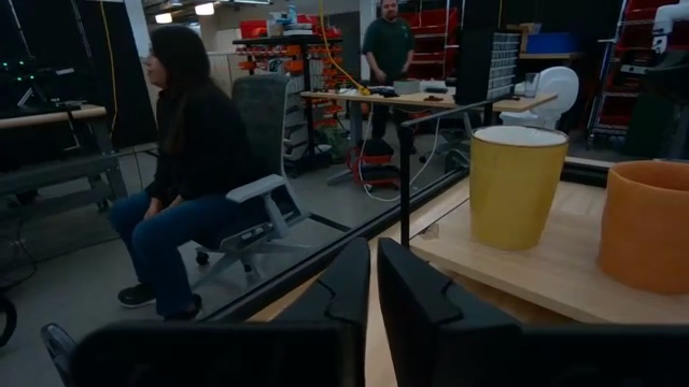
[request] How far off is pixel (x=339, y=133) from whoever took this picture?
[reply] 13 ft
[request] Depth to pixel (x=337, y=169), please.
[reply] 12 ft
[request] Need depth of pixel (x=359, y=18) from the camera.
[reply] 16 ft
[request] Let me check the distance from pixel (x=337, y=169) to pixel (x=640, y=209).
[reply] 11 ft
